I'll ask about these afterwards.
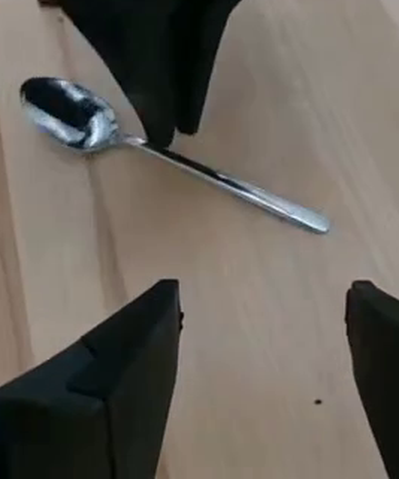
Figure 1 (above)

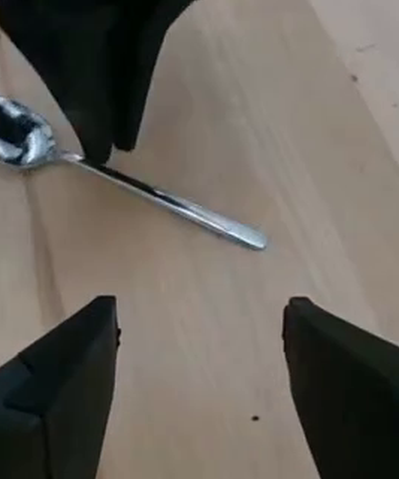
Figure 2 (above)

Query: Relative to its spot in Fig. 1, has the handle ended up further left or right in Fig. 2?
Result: Left.
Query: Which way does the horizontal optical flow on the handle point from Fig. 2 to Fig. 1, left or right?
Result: Right.
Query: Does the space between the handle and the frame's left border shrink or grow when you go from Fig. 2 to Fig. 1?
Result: Grow.
